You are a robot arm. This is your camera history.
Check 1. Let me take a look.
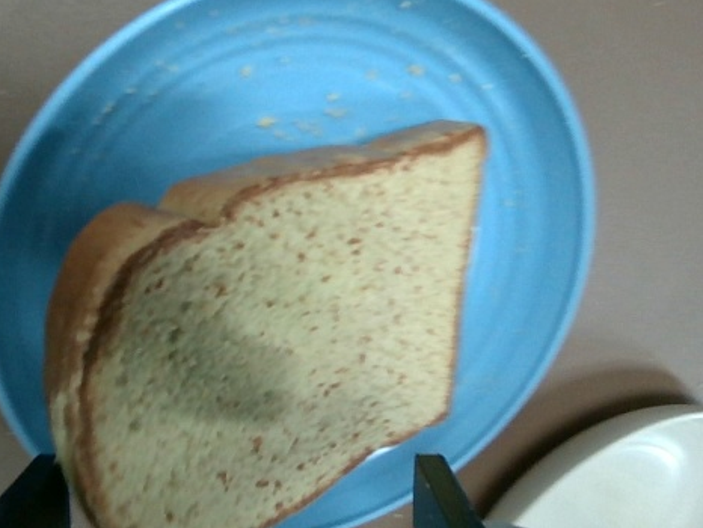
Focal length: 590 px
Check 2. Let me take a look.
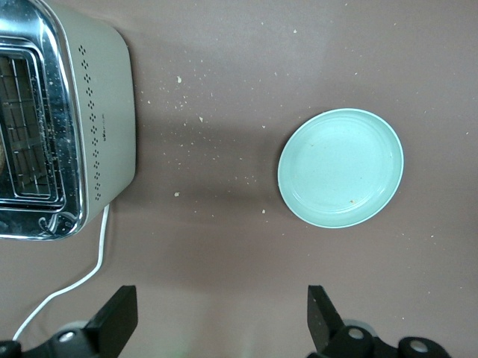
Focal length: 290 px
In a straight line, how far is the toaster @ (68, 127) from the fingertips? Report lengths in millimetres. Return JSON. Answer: {"estimate_mm": 222}
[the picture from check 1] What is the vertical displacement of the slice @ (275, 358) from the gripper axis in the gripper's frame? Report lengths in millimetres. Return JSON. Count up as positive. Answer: {"up_mm": 33}
